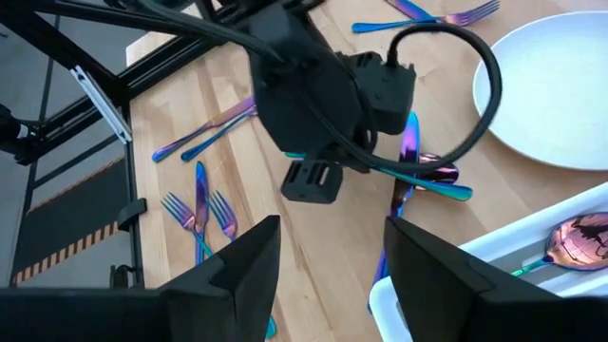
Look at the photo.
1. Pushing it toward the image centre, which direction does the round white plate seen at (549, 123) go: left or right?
left
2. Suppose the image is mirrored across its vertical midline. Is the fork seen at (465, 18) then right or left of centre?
left
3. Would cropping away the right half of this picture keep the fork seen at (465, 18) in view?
no
